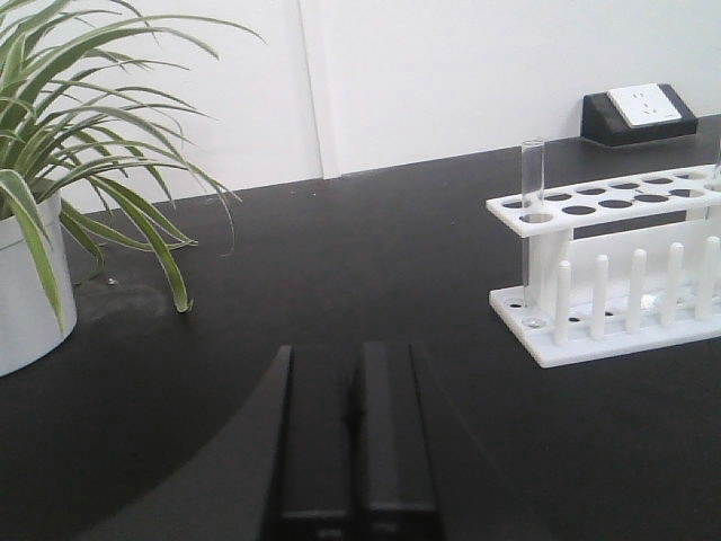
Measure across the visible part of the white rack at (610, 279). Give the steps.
Actual size ≈ 14.0 cm
Opposite edges: (594, 182), (622, 353)
Apparent size = √((622 − 594)² + (353 − 182)²) = 173 px
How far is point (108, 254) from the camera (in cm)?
69.1
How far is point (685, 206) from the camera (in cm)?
40.1
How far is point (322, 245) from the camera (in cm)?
64.5
